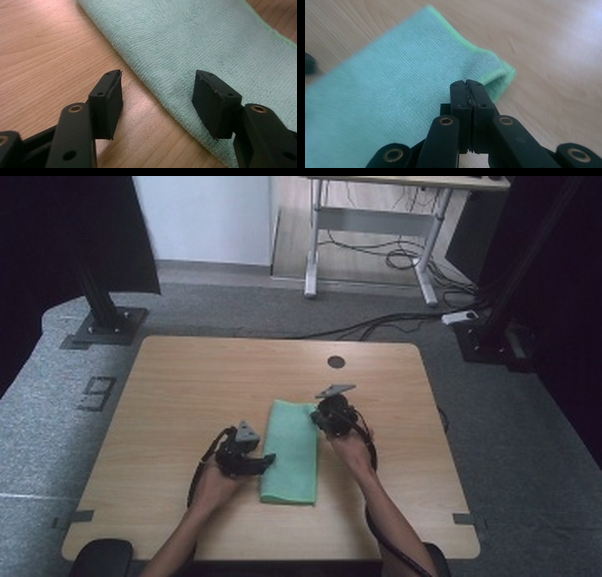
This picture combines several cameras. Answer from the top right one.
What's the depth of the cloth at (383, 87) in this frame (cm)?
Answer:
Around 15.0 centimeters
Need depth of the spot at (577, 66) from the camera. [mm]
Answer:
Around 167 millimeters
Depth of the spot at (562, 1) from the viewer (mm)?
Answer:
Around 207 millimeters
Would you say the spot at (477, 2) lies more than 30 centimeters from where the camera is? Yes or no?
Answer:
No
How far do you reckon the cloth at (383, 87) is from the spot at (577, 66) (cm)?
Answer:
Around 18.9 centimeters
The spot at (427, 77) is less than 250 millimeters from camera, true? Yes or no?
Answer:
Yes
